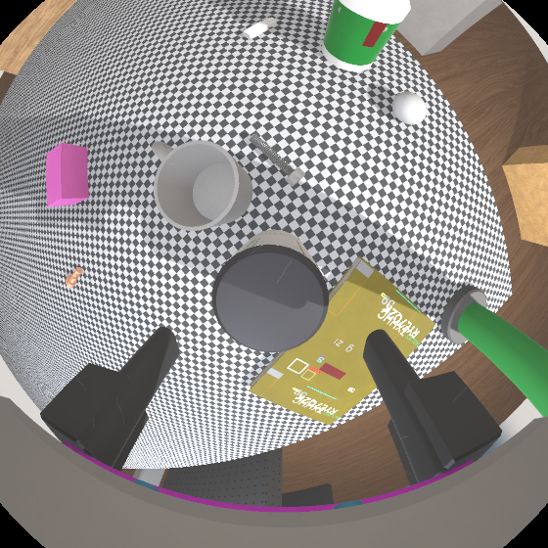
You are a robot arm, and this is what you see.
> What's the z-distance of the mug at [200, 185] from the camera?
21.2 centimeters
> Looking at this photo, would you say the bolt at [279, 160] is nearer to the camera than the point at [451, 318]? Reply YES or NO.
YES
> Distance of the can at [270, 294] from the lens?
13.0 centimeters
> How much distance separates the camera from the block at [67, 175]?
17.1 centimeters
> The book at [339, 344] — depth?
24.9 centimeters
